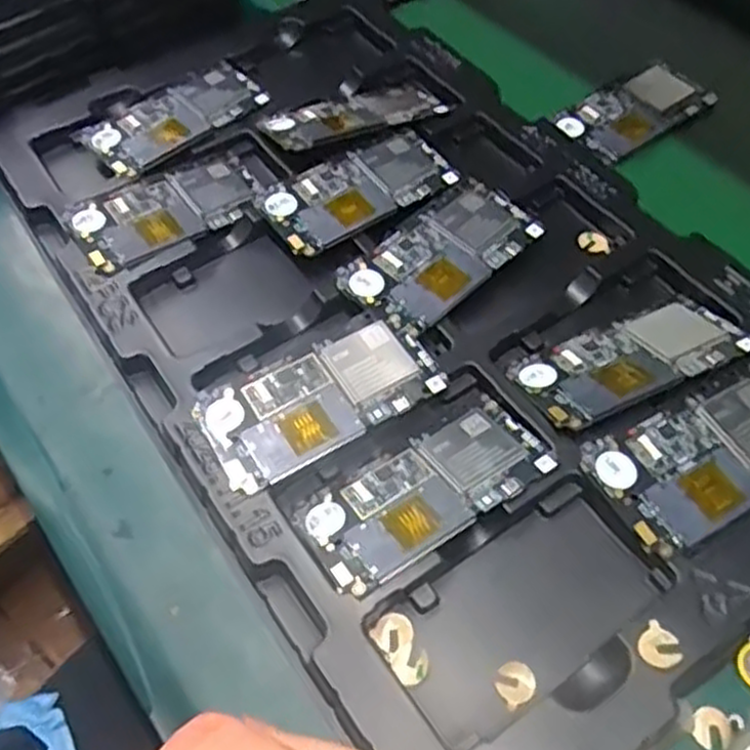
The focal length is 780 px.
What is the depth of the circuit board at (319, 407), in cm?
41.9
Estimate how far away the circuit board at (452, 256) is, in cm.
47.8
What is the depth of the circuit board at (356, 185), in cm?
51.2
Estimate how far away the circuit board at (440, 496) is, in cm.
39.0
